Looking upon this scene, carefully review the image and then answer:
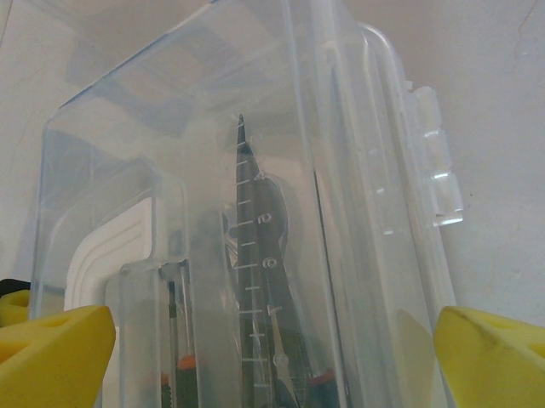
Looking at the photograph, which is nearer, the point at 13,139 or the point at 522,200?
the point at 522,200

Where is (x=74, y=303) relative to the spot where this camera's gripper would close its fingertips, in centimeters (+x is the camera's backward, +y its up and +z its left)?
(-2.4, -0.2, 7.1)

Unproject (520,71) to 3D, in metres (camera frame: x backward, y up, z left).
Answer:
(-0.161, 0.064, -0.122)

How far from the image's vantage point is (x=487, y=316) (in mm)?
83

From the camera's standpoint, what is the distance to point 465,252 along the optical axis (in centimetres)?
15.9

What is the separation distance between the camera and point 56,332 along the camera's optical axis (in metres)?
0.074

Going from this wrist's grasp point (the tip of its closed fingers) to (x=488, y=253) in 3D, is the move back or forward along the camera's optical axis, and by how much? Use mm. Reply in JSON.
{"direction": "forward", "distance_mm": 60}

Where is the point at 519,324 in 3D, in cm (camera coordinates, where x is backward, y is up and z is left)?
(-7.8, -2.9, -5.9)

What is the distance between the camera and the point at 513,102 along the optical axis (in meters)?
0.160

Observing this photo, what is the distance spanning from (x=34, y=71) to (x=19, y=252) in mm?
270

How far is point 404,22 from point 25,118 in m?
0.522

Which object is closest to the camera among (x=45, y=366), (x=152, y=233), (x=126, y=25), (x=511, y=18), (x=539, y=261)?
(x=45, y=366)

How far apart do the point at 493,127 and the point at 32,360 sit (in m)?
0.196

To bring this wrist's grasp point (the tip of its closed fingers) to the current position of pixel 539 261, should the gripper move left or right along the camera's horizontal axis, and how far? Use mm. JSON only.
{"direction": "right", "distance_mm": 116}

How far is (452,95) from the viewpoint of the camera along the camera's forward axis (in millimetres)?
176

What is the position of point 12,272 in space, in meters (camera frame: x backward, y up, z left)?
(-0.422, -0.087, 0.330)

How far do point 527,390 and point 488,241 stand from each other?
0.108 metres

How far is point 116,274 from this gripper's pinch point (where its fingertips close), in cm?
5.7

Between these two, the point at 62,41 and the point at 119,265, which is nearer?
the point at 119,265

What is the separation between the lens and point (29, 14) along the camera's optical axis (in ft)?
1.782

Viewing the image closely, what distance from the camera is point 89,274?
117mm

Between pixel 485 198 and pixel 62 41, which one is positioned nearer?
pixel 485 198

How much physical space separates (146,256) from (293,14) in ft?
0.699

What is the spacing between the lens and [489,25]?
17.3cm

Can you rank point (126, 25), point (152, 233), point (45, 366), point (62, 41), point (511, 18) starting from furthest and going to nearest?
point (62, 41) → point (126, 25) → point (511, 18) → point (152, 233) → point (45, 366)

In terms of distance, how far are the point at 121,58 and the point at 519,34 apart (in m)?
0.360

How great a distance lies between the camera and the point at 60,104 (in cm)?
42.9
